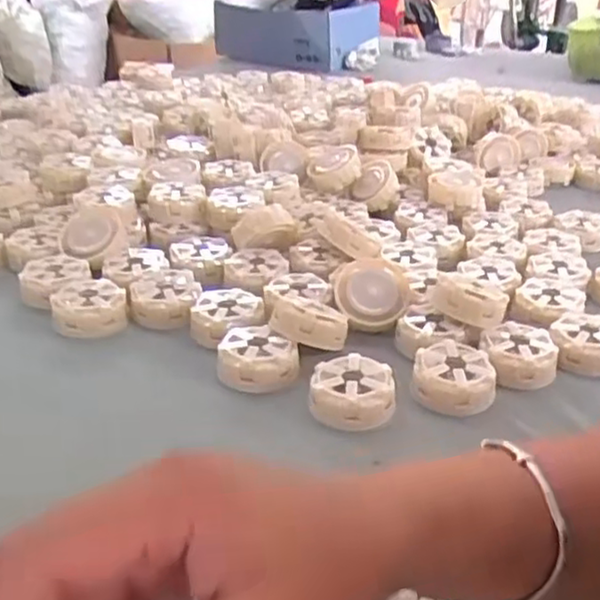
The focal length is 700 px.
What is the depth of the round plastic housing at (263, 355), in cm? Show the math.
Edge pixels: (216, 359), (299, 359)
Actual span ≈ 6.5 cm
Span in the image = 299 - 216 = 83 px
Depth = focal length · actual span / span in the image = 700 · 6.5 / 83 = 54.8 cm
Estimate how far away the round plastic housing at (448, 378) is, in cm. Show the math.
Edge pixels: (412, 378), (496, 378)
Actual span ≈ 6.4 cm
Span in the image = 496 - 412 = 84 px
Depth = focal length · actual span / span in the image = 700 · 6.4 / 84 = 53.3 cm
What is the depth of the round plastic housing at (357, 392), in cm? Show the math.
Edge pixels: (309, 392), (395, 392)
Actual span ≈ 6.3 cm
Span in the image = 395 - 309 = 86 px
Depth = focal length · actual span / span in the image = 700 · 6.3 / 86 = 51.3 cm
